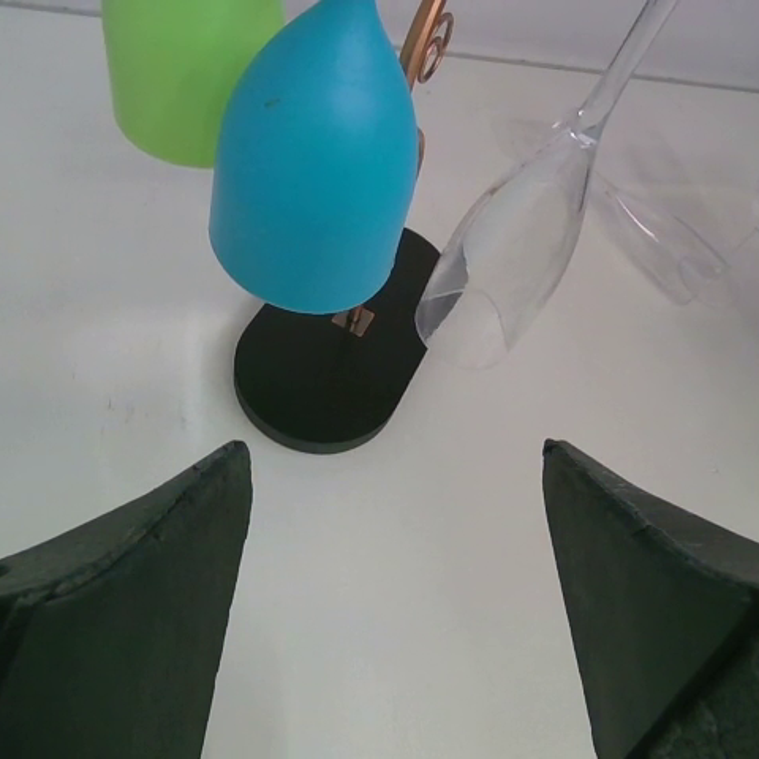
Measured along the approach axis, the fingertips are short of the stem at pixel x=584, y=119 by 13.4 cm.
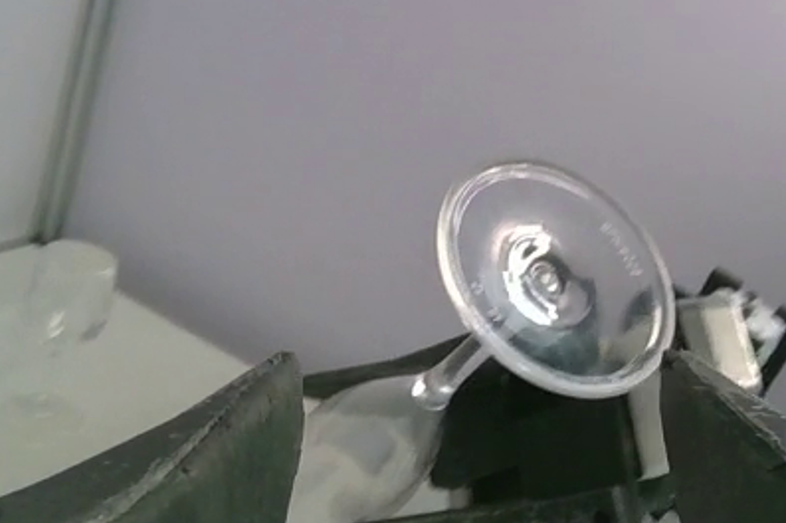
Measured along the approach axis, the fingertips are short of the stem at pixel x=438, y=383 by 8.4 cm.
